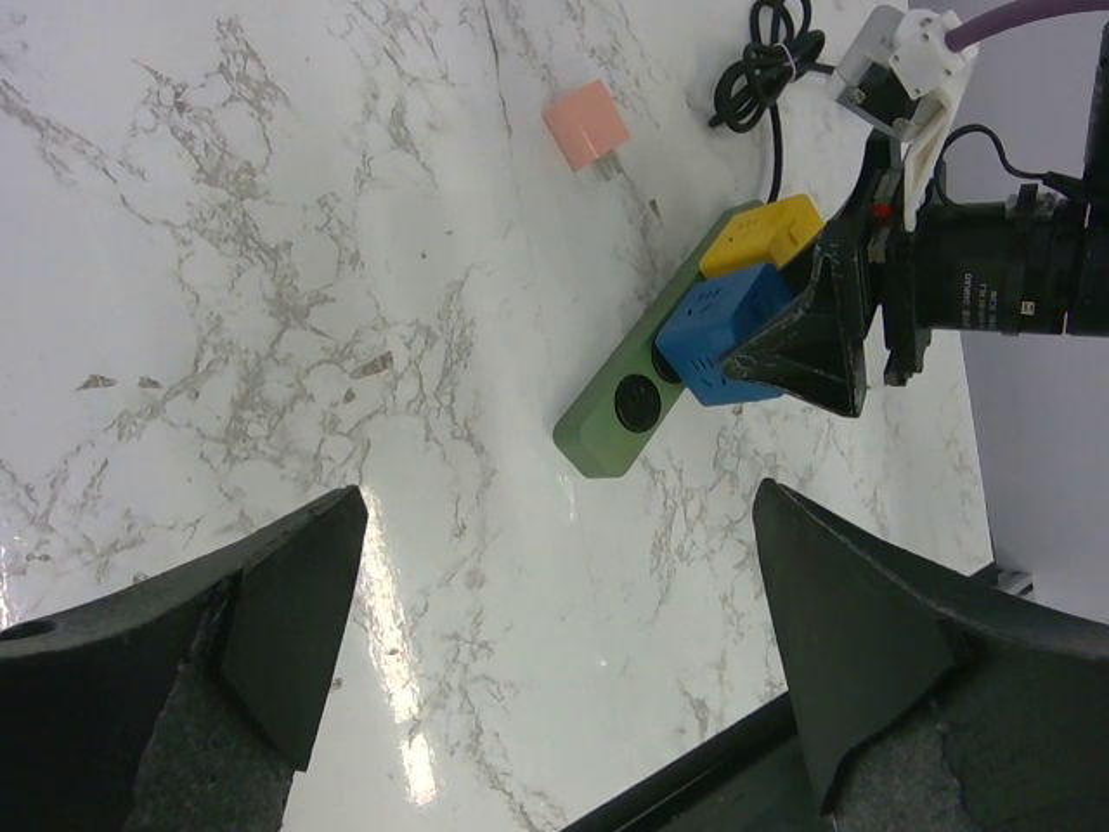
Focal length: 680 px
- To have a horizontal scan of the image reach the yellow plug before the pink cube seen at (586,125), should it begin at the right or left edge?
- Right
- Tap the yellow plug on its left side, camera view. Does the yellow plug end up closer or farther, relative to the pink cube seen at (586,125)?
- Farther
